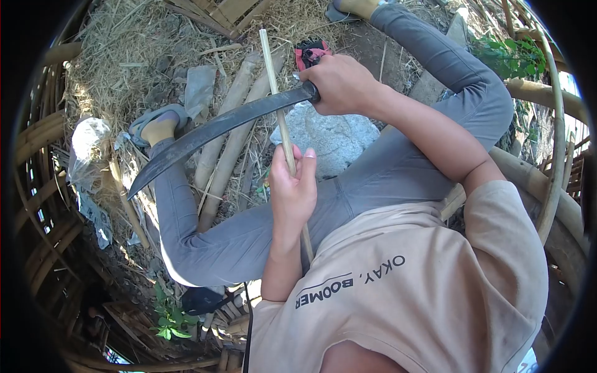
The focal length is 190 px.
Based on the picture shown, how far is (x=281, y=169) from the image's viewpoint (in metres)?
0.260

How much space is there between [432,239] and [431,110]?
176 mm

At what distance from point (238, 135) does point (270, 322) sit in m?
0.437

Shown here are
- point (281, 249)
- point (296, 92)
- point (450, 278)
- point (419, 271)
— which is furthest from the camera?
point (281, 249)

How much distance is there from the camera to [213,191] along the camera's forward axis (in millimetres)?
530

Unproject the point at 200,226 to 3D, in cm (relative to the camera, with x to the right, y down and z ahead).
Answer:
(-34.5, 11.4, 56.9)

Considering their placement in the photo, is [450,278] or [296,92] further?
[296,92]

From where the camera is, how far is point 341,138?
0.421m

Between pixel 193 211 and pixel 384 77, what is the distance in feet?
2.173

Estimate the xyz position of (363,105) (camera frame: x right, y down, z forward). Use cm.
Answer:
(8.2, -12.0, 23.5)

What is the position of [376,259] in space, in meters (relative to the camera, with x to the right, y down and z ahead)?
(0.093, 0.085, 0.222)

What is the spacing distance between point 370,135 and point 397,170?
138 mm

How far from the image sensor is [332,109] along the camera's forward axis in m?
0.252

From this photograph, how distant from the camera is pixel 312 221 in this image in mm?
361

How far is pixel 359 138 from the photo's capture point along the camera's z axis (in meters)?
0.422

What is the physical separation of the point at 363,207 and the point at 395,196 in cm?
6.4

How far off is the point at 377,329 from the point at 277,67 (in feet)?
1.757

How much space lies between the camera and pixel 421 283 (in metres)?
0.154

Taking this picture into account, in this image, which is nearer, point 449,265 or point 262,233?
point 449,265

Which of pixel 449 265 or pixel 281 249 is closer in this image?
pixel 449 265

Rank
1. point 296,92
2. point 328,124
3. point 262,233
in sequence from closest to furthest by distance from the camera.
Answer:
point 296,92, point 262,233, point 328,124

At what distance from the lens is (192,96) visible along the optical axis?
0.438 metres

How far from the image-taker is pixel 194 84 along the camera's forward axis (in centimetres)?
42.8
